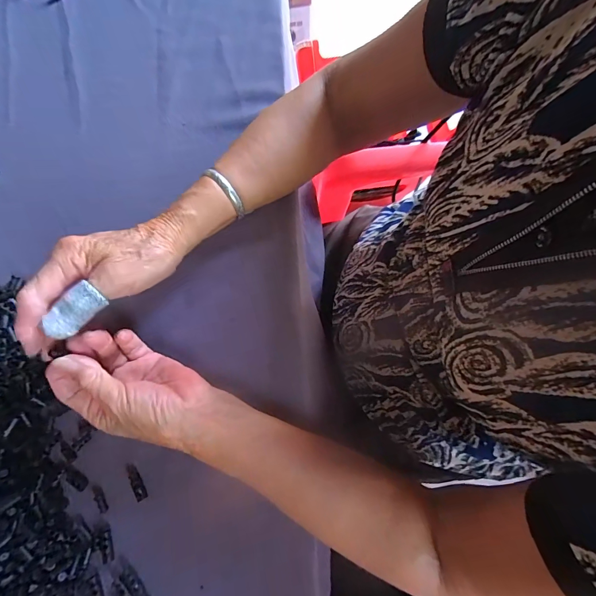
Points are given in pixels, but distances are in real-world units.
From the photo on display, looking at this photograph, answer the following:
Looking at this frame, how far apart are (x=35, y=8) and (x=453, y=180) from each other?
1.861 ft

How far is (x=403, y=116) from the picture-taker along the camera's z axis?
31.4 cm

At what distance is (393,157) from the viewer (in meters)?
0.406

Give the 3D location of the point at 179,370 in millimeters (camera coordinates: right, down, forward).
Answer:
(-107, 66, 307)

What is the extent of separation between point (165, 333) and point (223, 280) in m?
0.078

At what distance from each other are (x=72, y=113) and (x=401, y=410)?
1.654ft

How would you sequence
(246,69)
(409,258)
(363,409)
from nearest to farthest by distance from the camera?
(409,258)
(363,409)
(246,69)

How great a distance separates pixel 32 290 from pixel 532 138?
1.105 feet

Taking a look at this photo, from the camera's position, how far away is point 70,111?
40.7 cm

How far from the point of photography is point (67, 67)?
0.428 m

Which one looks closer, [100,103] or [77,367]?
[77,367]

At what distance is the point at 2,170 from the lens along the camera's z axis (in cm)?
39.0

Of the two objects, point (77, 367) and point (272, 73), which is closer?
point (77, 367)

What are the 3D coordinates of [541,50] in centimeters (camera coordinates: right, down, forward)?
(13.7, -14.0, 19.2)

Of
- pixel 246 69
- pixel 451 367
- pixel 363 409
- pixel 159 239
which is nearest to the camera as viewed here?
pixel 451 367

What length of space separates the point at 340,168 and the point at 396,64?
0.439 ft

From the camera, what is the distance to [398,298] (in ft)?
1.033

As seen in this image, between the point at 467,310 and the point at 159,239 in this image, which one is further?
the point at 159,239

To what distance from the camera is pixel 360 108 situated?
317 millimetres

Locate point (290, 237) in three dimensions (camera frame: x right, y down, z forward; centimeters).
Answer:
(-0.8, -6.5, 36.3)

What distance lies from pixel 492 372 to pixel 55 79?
56.9 centimetres

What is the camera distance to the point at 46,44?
1.399 feet

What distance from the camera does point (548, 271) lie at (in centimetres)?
18.6
